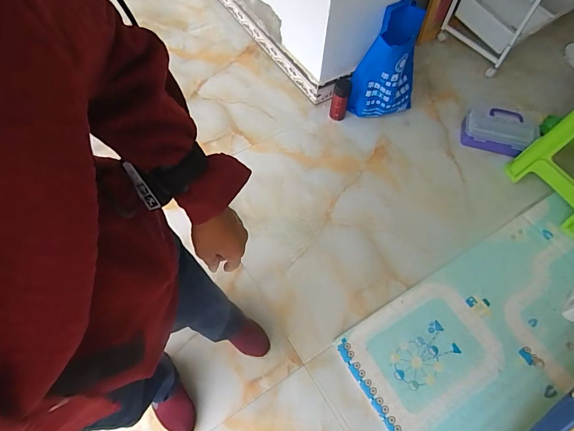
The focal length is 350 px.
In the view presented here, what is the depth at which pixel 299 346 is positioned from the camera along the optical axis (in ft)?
3.57

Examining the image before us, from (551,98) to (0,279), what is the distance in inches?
83.02

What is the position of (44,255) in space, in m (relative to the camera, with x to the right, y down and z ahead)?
(-0.125, 0.020, 0.181)

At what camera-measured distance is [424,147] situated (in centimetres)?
150.6

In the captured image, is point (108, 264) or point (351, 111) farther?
point (351, 111)

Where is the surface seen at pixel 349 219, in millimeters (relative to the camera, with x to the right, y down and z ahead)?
(234, 13, 1321)

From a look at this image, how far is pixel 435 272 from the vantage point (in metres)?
1.20

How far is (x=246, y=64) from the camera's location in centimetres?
177.4

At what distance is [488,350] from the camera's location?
108.7cm

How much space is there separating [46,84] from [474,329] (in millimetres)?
1261

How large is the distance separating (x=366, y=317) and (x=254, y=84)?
1.14m

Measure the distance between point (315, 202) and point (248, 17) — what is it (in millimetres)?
1054

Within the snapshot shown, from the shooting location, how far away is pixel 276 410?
100.1 centimetres

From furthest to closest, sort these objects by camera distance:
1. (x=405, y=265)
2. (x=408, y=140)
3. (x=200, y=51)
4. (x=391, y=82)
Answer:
(x=200, y=51)
(x=408, y=140)
(x=391, y=82)
(x=405, y=265)

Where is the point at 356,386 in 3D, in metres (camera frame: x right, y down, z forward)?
(0.203, 0.499, 1.022)

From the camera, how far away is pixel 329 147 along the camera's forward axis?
4.801 feet

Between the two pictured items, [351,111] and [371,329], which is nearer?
[371,329]

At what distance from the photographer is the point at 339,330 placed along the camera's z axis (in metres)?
1.10

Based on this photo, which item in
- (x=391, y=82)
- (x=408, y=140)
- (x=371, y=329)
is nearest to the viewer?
(x=371, y=329)

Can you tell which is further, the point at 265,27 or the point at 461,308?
the point at 265,27

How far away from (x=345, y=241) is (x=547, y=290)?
2.263 feet

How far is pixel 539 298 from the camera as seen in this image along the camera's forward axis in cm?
117.0

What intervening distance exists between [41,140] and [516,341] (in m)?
1.34
